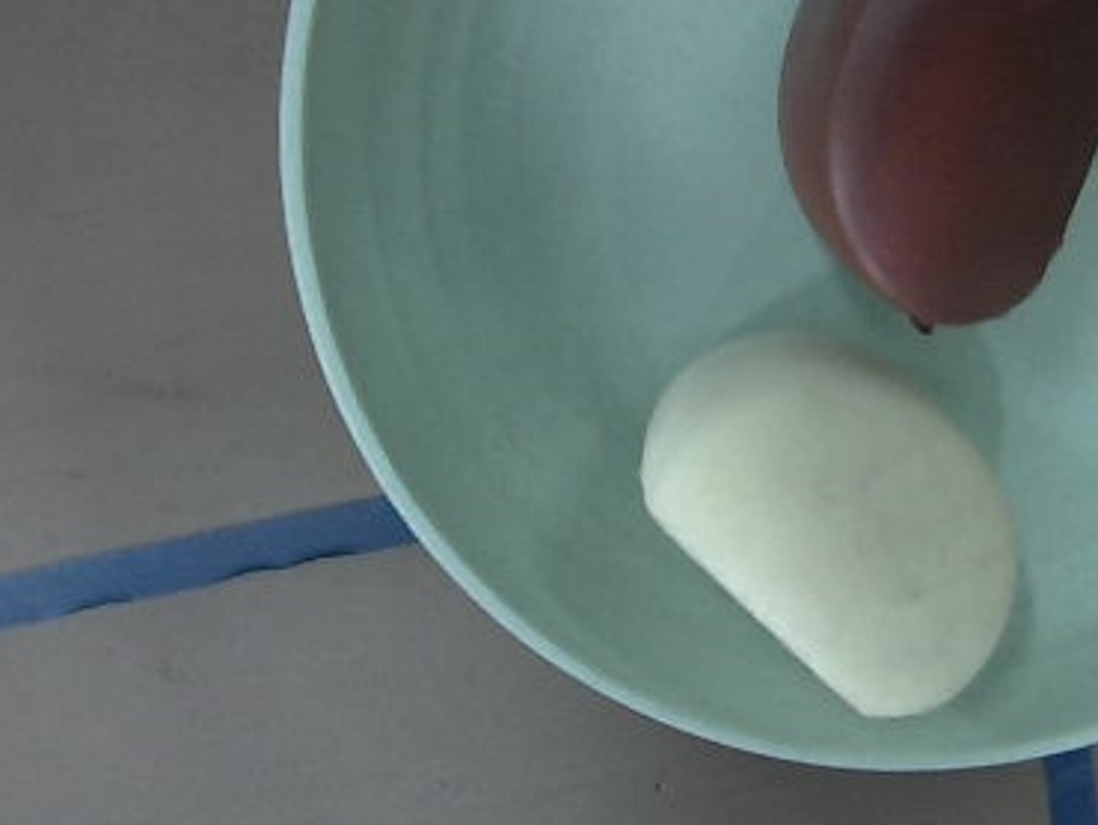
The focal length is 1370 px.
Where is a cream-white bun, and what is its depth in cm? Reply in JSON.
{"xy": [835, 517], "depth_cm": 20.1}
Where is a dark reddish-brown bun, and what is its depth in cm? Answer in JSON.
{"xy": [954, 93], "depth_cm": 18.2}
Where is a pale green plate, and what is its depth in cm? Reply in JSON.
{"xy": [526, 114], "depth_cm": 21.3}
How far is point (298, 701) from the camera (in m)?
0.247
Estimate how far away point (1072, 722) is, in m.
0.232
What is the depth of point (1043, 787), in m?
0.267
